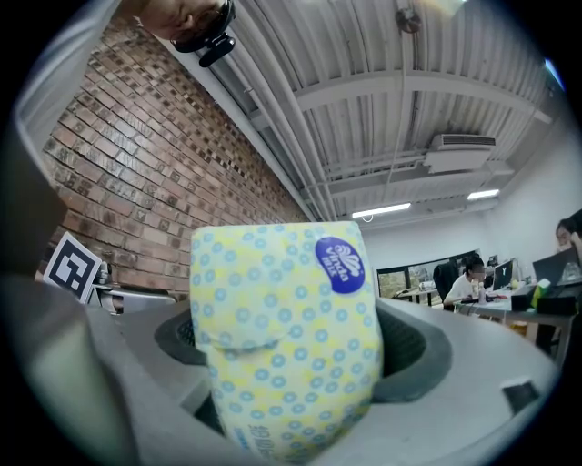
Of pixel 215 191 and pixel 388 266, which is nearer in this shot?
pixel 215 191

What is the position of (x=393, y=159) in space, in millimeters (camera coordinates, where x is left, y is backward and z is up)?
(-1384, -1539, 989)

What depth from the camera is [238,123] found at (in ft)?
3.26

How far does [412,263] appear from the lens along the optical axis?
281.1cm

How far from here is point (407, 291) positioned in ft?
7.39

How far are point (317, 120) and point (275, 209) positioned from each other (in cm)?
129.3

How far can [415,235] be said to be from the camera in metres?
2.91

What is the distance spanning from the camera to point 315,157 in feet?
5.12

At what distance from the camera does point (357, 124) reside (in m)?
1.45

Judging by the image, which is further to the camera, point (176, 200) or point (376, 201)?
point (376, 201)

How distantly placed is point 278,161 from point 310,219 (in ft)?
4.41

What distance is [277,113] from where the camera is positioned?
1014 mm

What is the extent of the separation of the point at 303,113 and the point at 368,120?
0.85 metres

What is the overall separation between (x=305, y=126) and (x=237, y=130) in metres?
0.65

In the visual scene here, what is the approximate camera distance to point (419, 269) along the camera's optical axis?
107.71 inches

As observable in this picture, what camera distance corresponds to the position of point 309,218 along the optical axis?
2.82m

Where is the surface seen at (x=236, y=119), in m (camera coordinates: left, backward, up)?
(0.504, -0.972, 0.986)

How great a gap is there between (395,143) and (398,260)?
2784 millimetres

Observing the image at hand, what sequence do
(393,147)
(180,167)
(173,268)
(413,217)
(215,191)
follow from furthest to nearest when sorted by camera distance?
1. (413,217)
2. (393,147)
3. (215,191)
4. (180,167)
5. (173,268)

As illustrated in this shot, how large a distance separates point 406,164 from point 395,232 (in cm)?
203.7

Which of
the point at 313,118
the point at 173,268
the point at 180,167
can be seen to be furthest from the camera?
the point at 313,118

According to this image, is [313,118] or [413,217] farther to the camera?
[413,217]

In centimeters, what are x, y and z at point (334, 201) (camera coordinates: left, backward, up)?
(-94.8, -310.5, 68.4)
